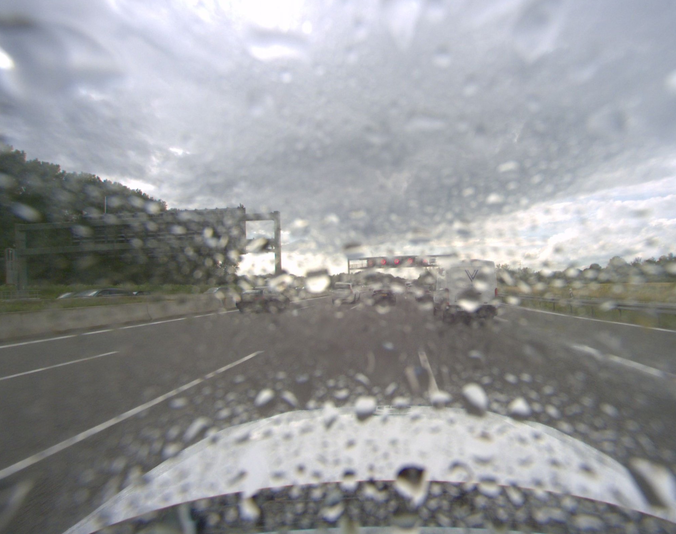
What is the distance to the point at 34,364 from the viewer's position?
24.6ft

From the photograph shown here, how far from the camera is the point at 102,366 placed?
706cm

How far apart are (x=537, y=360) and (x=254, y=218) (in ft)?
119

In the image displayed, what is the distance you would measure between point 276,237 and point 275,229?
34.4 inches

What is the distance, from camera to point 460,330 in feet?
34.7

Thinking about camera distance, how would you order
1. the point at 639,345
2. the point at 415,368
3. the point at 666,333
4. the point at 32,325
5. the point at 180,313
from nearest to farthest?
the point at 415,368, the point at 639,345, the point at 666,333, the point at 32,325, the point at 180,313

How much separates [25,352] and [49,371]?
3.04 m

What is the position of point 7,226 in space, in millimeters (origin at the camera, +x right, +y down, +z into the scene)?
(-71878, -8528, 83169)

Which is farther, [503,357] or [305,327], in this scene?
[305,327]

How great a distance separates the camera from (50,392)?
5.34 metres

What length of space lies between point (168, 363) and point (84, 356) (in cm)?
238

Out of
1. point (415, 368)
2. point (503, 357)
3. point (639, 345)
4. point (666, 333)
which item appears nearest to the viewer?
point (415, 368)

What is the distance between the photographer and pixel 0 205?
83.7 metres

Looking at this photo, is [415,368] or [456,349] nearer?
[415,368]

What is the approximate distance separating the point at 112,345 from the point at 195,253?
33579 mm

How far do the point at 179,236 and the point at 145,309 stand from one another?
92.0 ft

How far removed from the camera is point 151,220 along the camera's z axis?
136 ft

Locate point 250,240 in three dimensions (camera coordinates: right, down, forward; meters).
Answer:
(-9.56, -2.86, 38.85)

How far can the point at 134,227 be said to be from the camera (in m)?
42.6

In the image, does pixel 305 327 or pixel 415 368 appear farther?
pixel 305 327

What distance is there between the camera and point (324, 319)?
15.0m

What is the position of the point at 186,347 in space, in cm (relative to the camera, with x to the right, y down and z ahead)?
(-374, 203, 874)

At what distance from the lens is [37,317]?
11861mm
